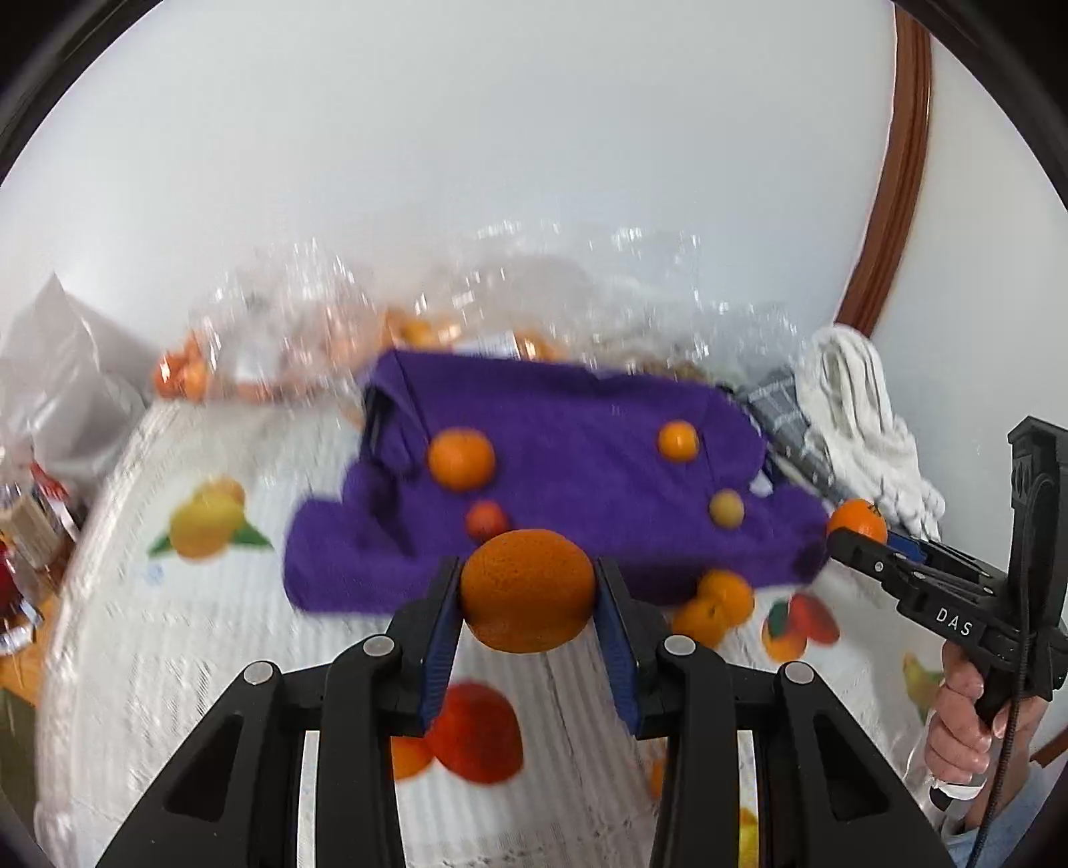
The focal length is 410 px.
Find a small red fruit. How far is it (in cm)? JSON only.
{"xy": [486, 519], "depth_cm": 21.9}
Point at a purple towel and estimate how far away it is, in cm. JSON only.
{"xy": [588, 468], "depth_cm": 29.9}
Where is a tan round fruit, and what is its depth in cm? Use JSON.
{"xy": [726, 509], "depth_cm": 26.8}
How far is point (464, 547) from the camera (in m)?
0.223
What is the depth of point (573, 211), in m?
0.369
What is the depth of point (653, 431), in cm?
35.0
